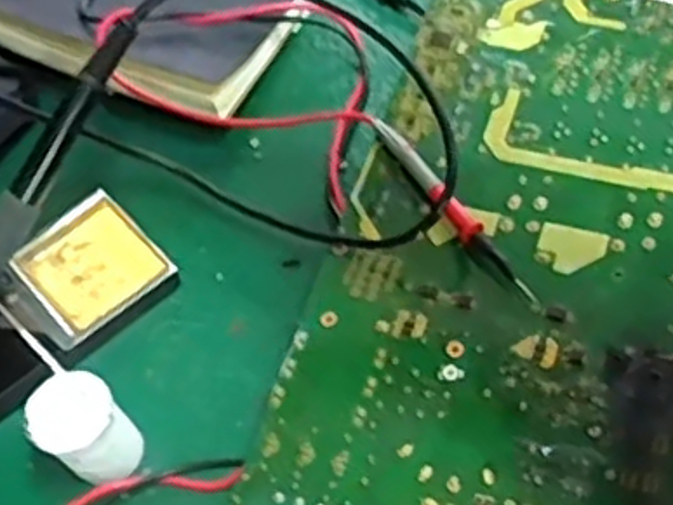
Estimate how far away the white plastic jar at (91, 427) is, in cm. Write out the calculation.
Edges: (47, 378), (120, 480)
Real size ≈ 5.6 cm
Size in the image = √((120 - 47)² + (480 - 378)²) = 125 px
Focal length ≈ 980 px
Distance from the camera = focal length · real size / size in the image = 980 · 5.6 / 125 = 43.9 cm
